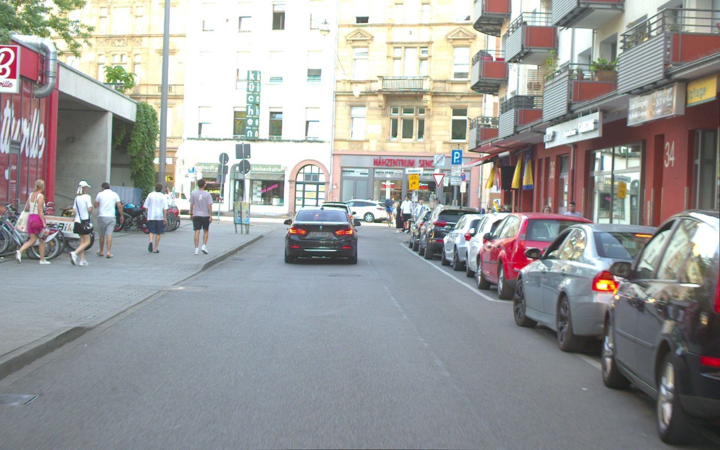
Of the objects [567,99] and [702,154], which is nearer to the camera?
[702,154]

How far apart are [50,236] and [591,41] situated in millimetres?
20135

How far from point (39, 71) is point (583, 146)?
16.9 meters

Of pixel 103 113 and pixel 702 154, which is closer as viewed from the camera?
pixel 702 154

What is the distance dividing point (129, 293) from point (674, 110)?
1137 centimetres

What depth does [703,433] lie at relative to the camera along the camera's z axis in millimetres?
8262

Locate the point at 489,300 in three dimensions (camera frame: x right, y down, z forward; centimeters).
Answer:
(217, 130, 2117)

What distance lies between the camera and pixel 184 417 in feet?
29.9

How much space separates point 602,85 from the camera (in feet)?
112

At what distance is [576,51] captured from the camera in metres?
42.6

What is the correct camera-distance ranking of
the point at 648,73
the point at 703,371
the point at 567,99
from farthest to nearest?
the point at 567,99 > the point at 648,73 > the point at 703,371

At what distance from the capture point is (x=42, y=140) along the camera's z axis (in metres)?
33.8

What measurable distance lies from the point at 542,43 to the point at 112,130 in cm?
1522

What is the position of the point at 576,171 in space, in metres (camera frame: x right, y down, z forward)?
(7.35, -1.64, 43.06)

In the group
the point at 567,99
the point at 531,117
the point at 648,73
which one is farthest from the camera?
the point at 531,117

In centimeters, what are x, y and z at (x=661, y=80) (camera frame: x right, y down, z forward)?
(595, -271, 2516)

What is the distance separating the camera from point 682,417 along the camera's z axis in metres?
8.39

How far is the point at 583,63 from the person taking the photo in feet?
135

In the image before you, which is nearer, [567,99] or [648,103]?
[648,103]

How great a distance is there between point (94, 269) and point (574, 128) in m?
16.0

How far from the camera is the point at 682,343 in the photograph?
8144 mm

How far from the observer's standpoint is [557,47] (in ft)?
144

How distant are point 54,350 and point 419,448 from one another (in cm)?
570
